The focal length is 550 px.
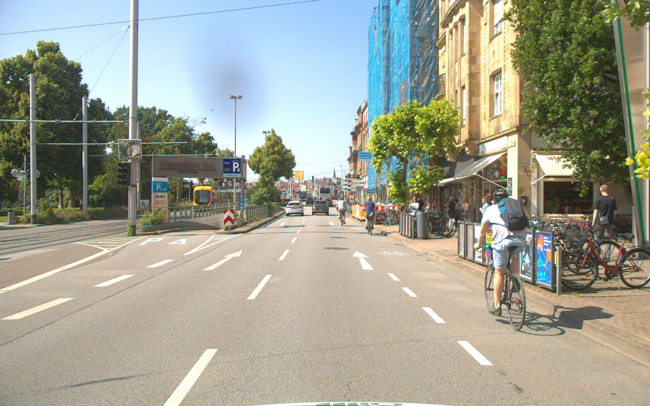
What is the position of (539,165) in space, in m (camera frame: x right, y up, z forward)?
(8.71, 1.35, 22.77)

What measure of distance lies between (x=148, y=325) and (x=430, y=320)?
3.70 m

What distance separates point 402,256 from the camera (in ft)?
53.1

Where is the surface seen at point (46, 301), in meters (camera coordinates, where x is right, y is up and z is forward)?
(-4.74, -1.63, 9.14)

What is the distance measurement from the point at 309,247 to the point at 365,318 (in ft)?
35.9

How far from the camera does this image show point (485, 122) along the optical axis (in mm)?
27483

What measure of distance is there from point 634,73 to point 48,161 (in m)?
47.0

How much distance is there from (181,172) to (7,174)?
2320cm

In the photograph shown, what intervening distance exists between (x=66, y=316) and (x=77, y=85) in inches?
1978

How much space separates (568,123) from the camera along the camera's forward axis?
1915 centimetres

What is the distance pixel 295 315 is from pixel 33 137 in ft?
124

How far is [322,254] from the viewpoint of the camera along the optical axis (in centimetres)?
1603

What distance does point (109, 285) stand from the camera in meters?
10.8

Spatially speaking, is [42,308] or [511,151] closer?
[42,308]

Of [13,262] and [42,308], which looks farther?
[13,262]

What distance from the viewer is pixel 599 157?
18.5 meters

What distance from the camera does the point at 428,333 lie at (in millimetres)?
6589

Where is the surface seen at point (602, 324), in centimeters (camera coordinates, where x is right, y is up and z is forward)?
(340, -149, 682)

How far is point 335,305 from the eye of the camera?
822 cm

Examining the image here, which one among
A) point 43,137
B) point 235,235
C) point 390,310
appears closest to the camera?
point 390,310

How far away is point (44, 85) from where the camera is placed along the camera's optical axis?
46.4 metres

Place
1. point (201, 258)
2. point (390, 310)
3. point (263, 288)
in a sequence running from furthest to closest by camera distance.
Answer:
1. point (201, 258)
2. point (263, 288)
3. point (390, 310)

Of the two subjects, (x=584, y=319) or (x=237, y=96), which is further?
(x=237, y=96)
